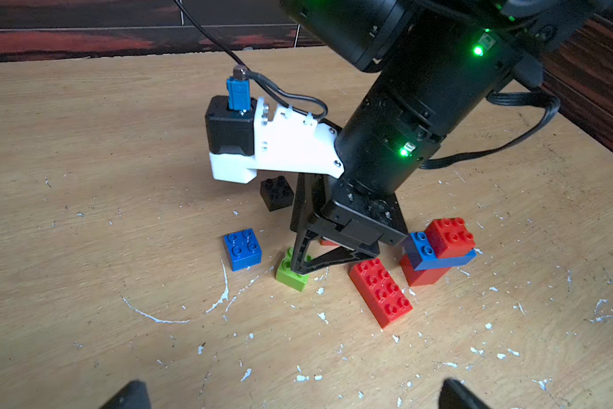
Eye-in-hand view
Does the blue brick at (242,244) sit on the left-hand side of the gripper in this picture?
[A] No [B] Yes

B

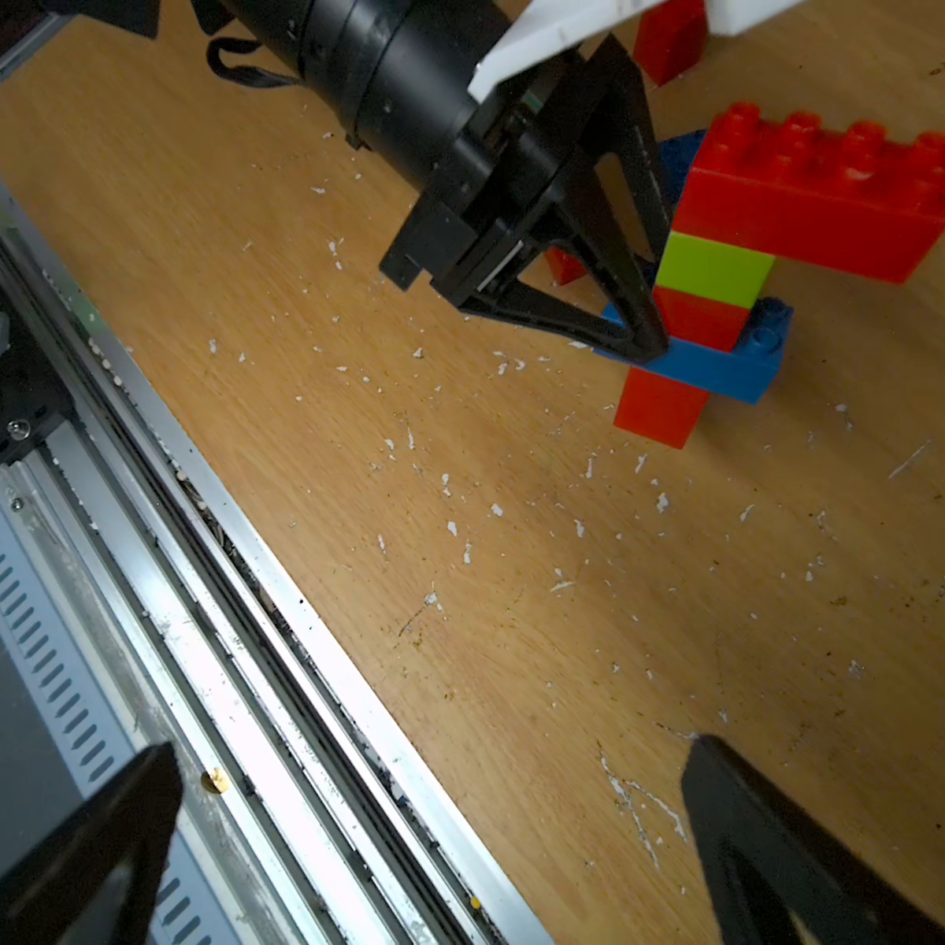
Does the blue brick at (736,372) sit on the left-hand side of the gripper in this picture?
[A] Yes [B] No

B

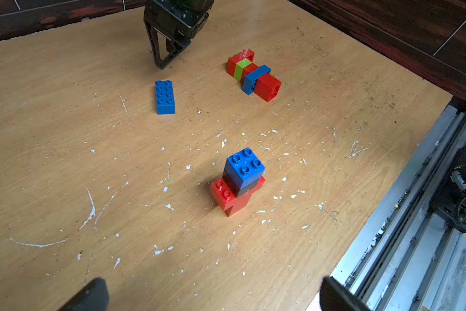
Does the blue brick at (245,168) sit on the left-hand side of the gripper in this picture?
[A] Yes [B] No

B

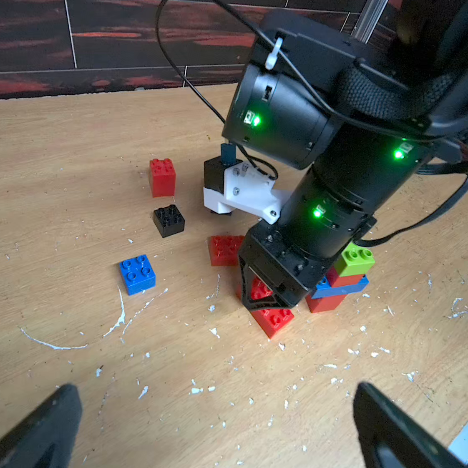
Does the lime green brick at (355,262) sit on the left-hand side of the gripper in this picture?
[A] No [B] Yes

A

